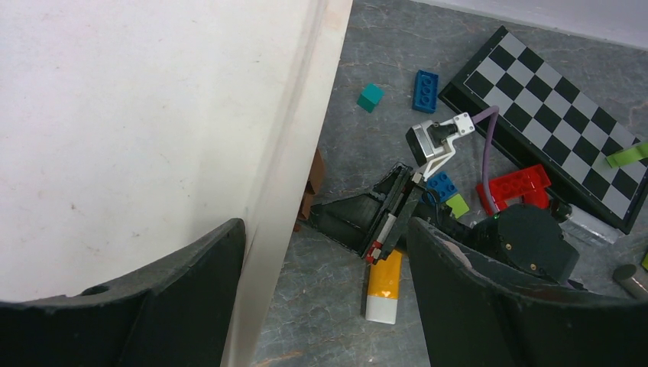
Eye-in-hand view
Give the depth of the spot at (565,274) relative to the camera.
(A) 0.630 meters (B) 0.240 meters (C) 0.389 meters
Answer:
B
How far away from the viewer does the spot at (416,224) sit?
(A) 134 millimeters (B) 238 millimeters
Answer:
A
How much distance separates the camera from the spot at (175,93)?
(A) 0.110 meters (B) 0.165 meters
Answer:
B
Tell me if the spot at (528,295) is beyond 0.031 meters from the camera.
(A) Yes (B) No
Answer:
A
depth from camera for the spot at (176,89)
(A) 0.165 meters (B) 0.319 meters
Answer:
A
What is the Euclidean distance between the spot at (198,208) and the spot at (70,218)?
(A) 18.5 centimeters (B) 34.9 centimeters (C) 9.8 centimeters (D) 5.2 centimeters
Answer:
D
